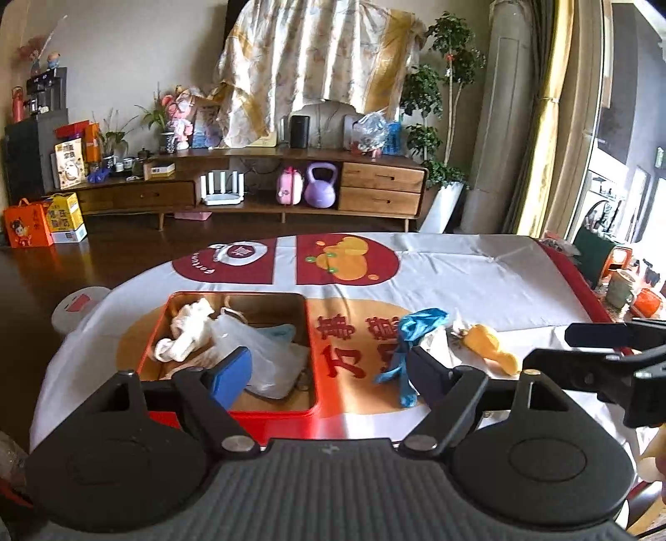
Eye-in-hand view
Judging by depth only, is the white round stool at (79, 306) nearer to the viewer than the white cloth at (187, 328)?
No
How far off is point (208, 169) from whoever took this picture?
Roughly 1.725 metres from the viewpoint.
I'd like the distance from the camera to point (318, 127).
1.888 metres, roughly.
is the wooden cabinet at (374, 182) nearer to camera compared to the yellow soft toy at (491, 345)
No
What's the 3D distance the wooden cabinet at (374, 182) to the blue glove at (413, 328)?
My estimate is 1.526 metres.
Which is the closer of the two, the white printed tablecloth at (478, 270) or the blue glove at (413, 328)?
The blue glove is closest.
